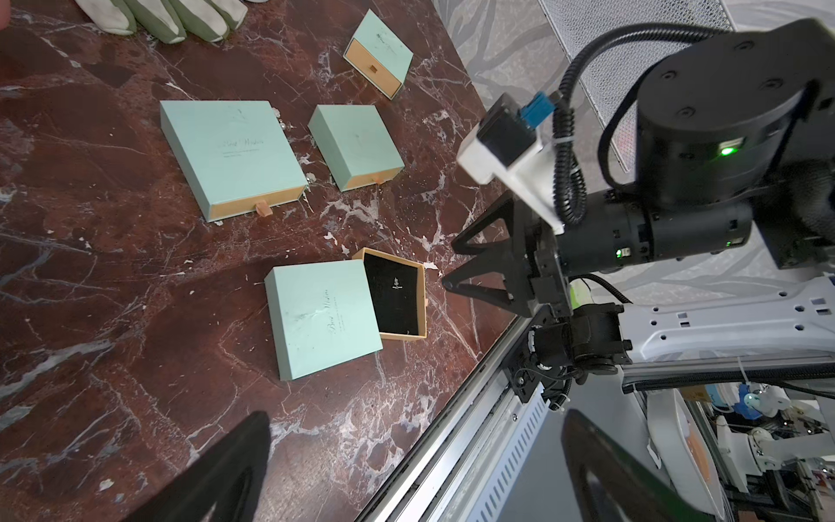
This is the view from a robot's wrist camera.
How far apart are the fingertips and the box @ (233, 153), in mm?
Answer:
Roughly 277 mm.
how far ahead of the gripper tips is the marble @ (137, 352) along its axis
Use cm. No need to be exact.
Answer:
10 cm along the approach axis.
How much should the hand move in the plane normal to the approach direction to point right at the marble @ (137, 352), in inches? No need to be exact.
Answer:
It's 8 in left and 3 in down in the gripper's frame.
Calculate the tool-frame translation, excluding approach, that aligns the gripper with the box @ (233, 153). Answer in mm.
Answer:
To line the gripper up with the box @ (233, 153) in its own frame, it should move 166 mm left and 49 mm up.
